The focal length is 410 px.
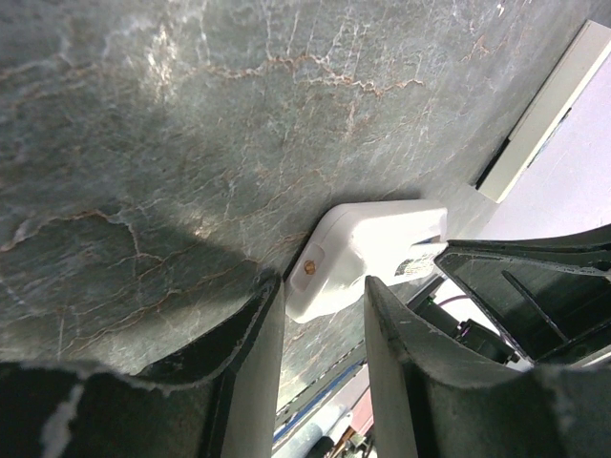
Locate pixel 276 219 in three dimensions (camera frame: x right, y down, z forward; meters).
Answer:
(-0.008, -0.003, 0.122)

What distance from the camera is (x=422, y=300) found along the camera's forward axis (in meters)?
0.59

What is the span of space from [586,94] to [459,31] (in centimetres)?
69.9

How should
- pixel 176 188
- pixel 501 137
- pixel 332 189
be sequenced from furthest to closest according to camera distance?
1. pixel 501 137
2. pixel 332 189
3. pixel 176 188

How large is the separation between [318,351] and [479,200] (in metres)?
0.29

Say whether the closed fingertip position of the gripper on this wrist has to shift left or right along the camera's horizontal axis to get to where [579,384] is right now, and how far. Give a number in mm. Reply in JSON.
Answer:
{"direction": "right", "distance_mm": 16}

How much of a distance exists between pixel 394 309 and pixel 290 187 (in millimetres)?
44

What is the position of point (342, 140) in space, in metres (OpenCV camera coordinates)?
(0.011, -0.026, 0.123)

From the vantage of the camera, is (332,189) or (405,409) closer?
(405,409)

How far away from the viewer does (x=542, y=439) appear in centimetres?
3.2

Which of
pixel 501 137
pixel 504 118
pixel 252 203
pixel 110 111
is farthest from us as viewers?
pixel 501 137

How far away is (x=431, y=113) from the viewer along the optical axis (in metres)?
0.17

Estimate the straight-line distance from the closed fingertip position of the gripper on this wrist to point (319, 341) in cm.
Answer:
13.0

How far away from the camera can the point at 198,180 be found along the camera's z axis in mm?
86

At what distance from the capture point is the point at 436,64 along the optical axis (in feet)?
0.46

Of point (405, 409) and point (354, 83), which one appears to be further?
point (354, 83)

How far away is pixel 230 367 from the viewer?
7.1 cm

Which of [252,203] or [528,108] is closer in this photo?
[252,203]

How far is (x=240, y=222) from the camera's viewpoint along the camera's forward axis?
10.9 cm

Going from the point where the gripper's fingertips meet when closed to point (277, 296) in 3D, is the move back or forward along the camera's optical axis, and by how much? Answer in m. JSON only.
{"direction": "back", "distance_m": 0.027}

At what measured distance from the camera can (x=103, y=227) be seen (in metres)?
0.08

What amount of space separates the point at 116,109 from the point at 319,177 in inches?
2.79

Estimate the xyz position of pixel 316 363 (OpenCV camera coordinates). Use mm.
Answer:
(8, 100, 306)

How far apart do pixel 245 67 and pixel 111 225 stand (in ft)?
0.12

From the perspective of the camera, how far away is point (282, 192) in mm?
115

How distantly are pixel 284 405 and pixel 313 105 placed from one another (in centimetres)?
27.7

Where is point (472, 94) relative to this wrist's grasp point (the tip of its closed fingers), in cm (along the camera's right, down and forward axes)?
(7.3, -8.3, 4.4)
